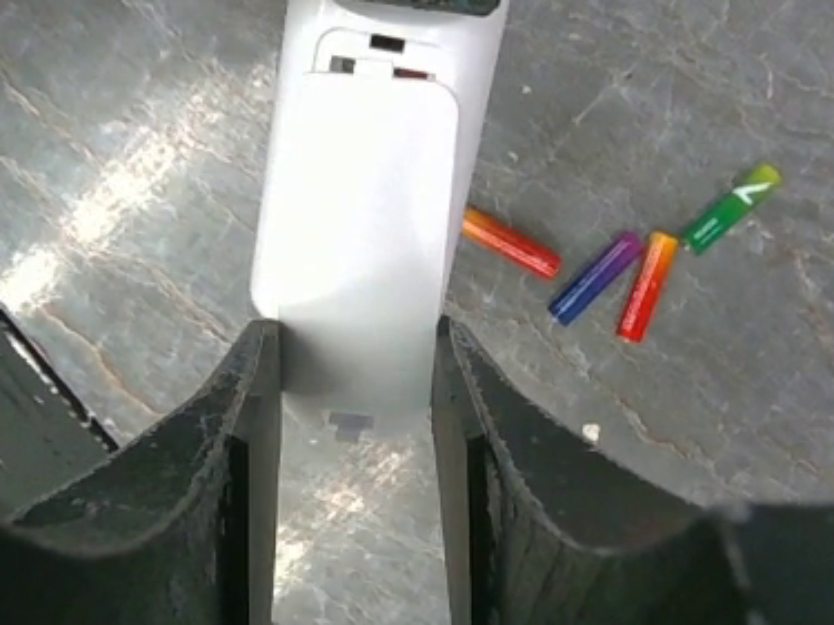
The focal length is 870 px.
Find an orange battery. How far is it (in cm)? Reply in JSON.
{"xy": [663, 245], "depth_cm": 32.9}
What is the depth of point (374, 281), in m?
0.145
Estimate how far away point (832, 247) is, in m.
0.333
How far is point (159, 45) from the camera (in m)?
0.348
